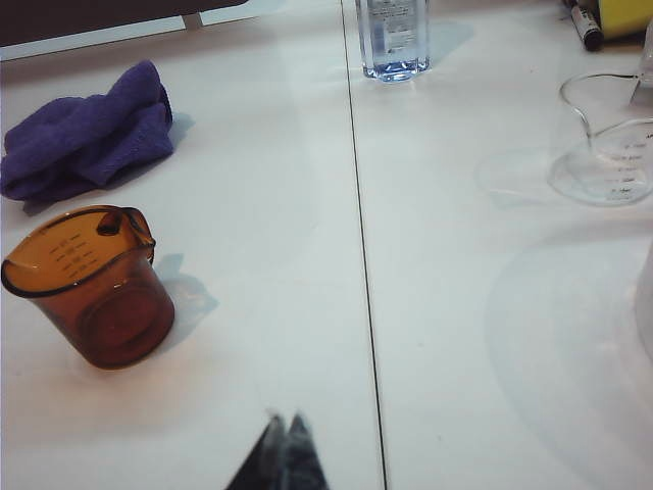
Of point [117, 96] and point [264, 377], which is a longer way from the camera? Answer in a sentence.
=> Of the pair point [117, 96] and point [264, 377], the one farther out is point [117, 96].
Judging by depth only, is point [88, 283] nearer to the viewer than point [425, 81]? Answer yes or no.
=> Yes
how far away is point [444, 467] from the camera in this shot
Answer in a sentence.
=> The camera's distance to point [444, 467] comes out to 6.9 inches.
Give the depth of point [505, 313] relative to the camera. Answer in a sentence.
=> Point [505, 313] is at a depth of 8.7 inches.
